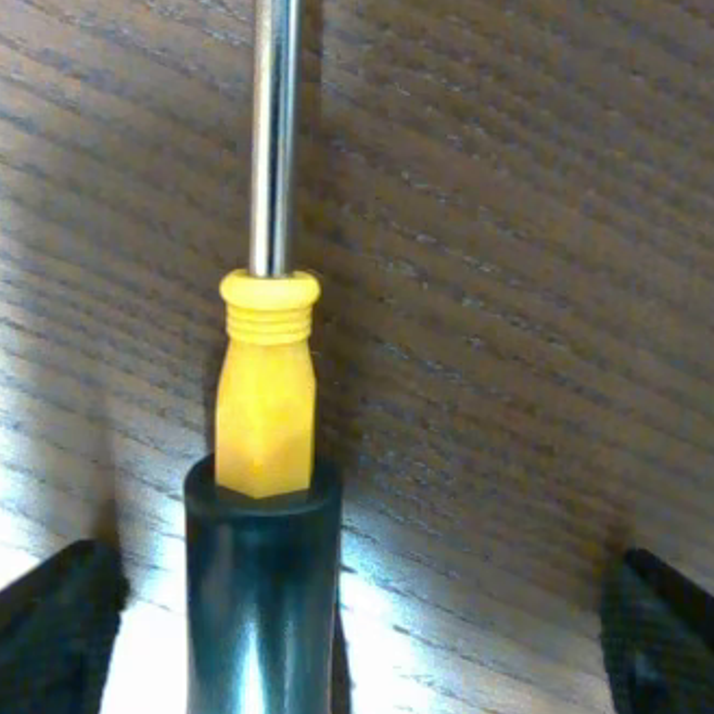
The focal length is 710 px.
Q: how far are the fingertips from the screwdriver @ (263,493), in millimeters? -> 26 millimeters
